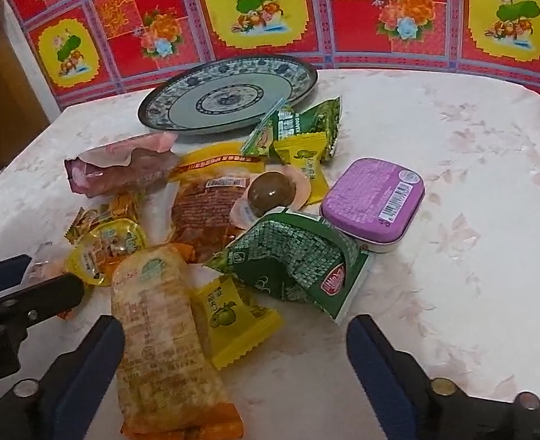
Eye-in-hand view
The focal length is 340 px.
How much greater is the camera distance to the spot at pixel column 40, row 350 than to the long orange cracker pack at column 165, row 343? Measure in inches. Use a full sentence. Measured from the camera, the spot at pixel column 40, row 350 sits behind the long orange cracker pack at column 165, row 343 by 0.9 inches.
Give an estimate of the distance between the spot at pixel column 134, row 267 and the long orange cracker pack at column 165, row 343. Measure in inches. Use a full sentence. Taking depth into account, the spot at pixel column 134, row 267 and the long orange cracker pack at column 165, row 343 are 1.8 inches apart.
Give me the depth of the spot at pixel column 324, row 416. Measure in inches. Use a full sentence. The camera sees the spot at pixel column 324, row 416 at a depth of 4.5 inches.
